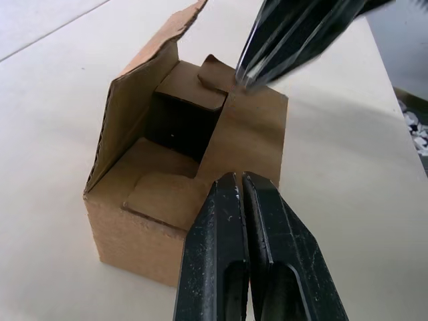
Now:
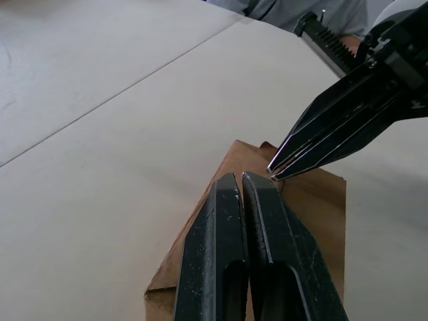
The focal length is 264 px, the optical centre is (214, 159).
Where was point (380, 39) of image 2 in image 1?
out of view
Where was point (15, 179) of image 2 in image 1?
out of view
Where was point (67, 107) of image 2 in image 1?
out of view
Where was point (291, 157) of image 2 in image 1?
moved
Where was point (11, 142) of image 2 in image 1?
out of view
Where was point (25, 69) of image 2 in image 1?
out of view
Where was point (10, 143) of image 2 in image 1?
out of view
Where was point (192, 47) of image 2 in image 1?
out of view
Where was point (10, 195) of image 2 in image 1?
out of view
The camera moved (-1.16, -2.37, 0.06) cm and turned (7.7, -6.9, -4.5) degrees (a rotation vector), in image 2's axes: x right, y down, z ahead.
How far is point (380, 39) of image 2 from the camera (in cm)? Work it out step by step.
In image 1: out of view, so can't triangulate
Estimated depth ≈ 12.0 cm
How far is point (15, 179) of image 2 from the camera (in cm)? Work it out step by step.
In image 1: out of view, so can't triangulate
Estimated depth ≈ 18.6 cm
